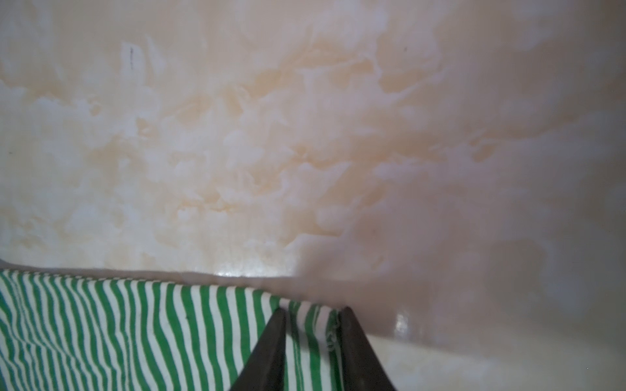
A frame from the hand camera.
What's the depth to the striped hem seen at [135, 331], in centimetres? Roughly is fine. 12 cm
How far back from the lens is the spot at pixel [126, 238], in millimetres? 112 mm
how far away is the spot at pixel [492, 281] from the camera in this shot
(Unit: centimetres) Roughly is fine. 8 cm
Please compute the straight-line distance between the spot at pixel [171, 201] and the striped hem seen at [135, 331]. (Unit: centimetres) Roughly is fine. 7 cm
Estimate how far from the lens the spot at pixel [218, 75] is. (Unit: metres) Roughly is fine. 0.09 m
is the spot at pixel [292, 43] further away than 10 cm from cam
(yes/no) No
